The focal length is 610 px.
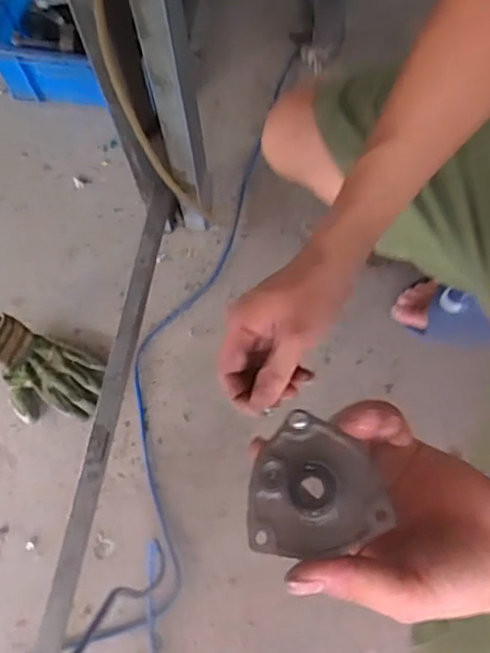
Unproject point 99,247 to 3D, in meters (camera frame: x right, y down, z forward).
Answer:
(-0.254, -0.139, 1.070)

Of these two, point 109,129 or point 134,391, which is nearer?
point 134,391

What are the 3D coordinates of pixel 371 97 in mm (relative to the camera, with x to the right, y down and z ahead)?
(130, -236, 612)

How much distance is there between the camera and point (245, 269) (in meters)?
1.025

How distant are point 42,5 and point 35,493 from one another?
841 millimetres

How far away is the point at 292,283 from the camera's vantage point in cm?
43.0

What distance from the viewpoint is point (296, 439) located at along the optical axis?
0.305 m

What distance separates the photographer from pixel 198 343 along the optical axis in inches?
39.09

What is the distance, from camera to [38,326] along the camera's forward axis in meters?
1.015

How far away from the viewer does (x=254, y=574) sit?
2.924 feet

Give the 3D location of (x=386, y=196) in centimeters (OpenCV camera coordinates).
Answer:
(10.4, -9.6, 44.2)

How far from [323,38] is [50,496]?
0.927 m

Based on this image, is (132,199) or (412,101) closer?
(412,101)

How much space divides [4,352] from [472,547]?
78.2 cm

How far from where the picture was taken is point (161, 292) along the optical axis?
103.7 cm

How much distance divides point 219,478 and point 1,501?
32.2cm

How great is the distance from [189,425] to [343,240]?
1.911ft

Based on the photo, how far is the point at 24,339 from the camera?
0.944 metres

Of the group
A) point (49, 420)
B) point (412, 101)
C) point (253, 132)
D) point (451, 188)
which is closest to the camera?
point (412, 101)

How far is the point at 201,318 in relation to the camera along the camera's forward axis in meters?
0.999

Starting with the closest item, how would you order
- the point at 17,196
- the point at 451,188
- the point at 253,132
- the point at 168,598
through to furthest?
the point at 451,188
the point at 168,598
the point at 17,196
the point at 253,132

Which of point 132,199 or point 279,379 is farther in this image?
point 132,199

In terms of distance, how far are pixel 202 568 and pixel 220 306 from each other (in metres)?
0.395
